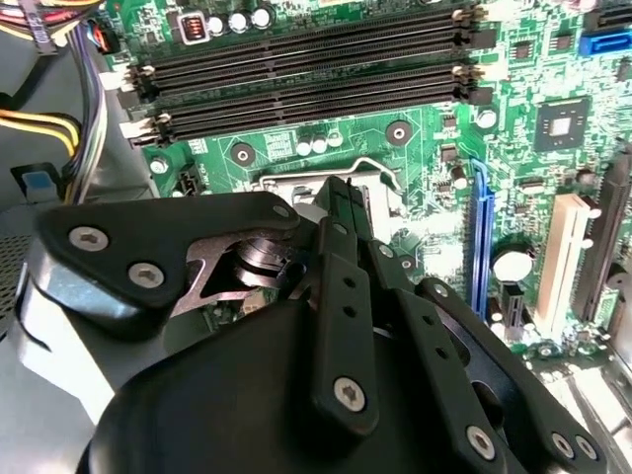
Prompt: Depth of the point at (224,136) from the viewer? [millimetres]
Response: 182 mm

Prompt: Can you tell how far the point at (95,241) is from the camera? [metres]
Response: 0.073 m

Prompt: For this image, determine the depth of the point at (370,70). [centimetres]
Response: 16.4 cm

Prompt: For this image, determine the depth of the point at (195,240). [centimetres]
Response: 8.8 cm

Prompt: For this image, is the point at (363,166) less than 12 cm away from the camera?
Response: nope

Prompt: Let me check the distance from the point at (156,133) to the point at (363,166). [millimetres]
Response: 94 mm

